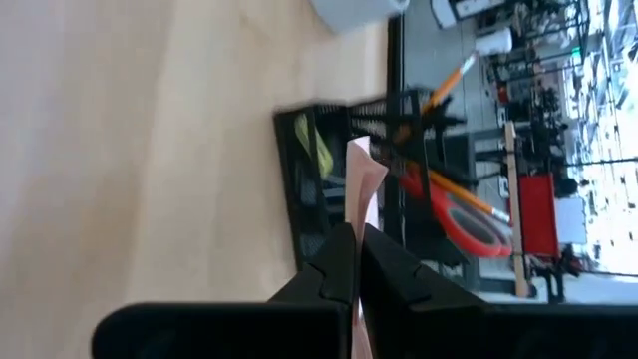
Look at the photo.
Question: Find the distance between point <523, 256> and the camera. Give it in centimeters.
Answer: 210.5 cm

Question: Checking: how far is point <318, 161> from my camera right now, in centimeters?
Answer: 26.5 cm

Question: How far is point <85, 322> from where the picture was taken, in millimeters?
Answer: 148 mm

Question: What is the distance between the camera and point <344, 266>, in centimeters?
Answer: 7.3 cm

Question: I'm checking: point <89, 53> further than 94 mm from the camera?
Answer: yes

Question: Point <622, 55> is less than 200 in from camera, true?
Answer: yes

